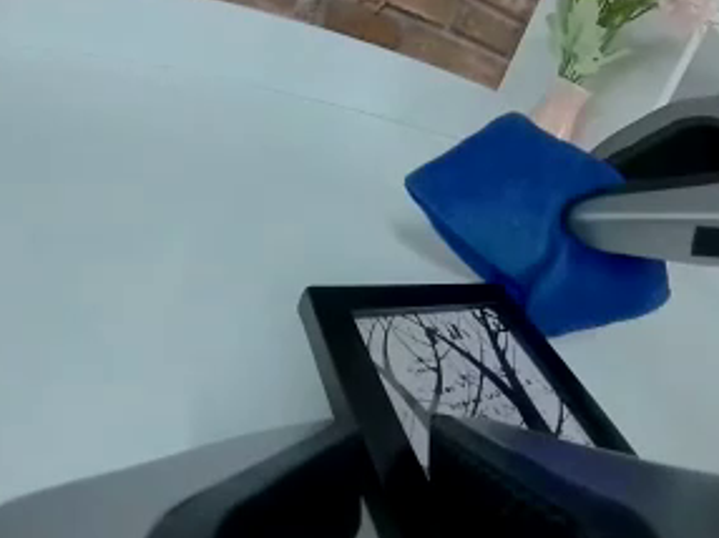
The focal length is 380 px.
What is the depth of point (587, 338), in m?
0.222
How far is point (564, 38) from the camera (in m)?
0.289
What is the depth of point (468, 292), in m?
0.187
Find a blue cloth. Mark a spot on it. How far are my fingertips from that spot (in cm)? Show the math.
Where the fingertips would meet: pixel (418, 402), depth ≈ 11.0 cm
Blue cloth: pixel (499, 194), depth ≈ 17.5 cm
Forward = object depth - fingertip depth = 17.5 - 11.0 = 6.5 cm
Right of the fingertips ≈ 4.3 cm
Down from the fingertips ≈ -6.9 cm
Distance = sqrt(forward^2 + right^2 + down^2) = sqrt(6.5^2 + 4.3^2 + (-6.9)^2) = 10.4 cm
